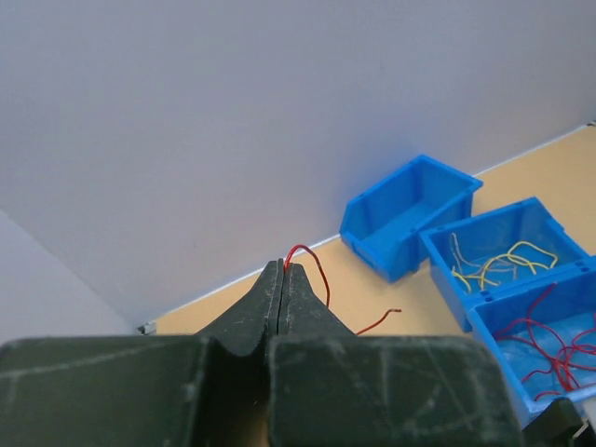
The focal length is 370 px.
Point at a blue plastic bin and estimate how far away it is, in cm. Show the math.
Position in the image: (426, 195)
Opposite edges: (361, 257), (449, 166)
Span in pixels = sqrt((449 - 361)^2 + (257 - 166)^2) = 127 px
Real span: about 24.8 cm
Depth = focal length * real span / span in pixels = 370 * 24.8 / 127 = 72.3 cm
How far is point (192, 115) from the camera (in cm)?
55.9
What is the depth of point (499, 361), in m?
0.441
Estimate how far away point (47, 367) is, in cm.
3.3
